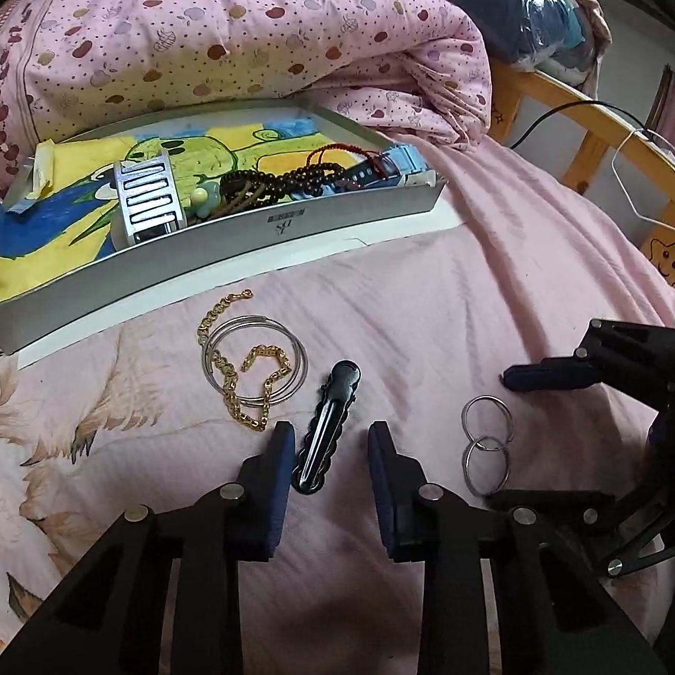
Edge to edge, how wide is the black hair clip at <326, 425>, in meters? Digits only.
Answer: 0.012
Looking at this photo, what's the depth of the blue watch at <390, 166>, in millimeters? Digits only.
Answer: 199
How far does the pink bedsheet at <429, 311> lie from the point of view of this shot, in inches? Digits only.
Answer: 6.7
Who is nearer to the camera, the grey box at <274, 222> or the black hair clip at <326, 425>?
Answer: black hair clip
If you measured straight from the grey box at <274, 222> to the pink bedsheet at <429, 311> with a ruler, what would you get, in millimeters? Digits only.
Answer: 100
